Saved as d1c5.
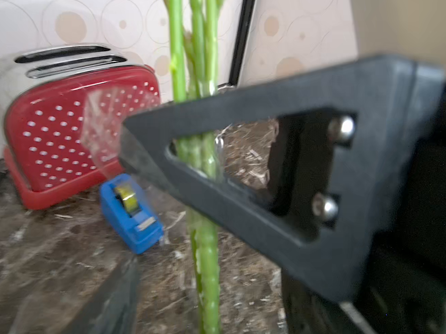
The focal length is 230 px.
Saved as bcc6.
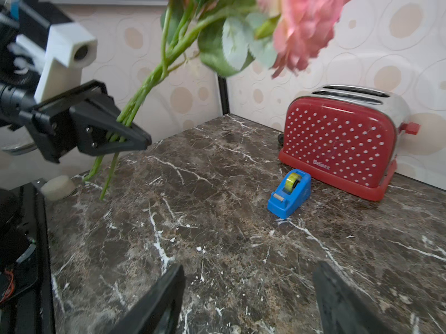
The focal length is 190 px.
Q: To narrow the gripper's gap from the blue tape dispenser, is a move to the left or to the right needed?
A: right
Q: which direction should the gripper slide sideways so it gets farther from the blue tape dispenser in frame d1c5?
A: right
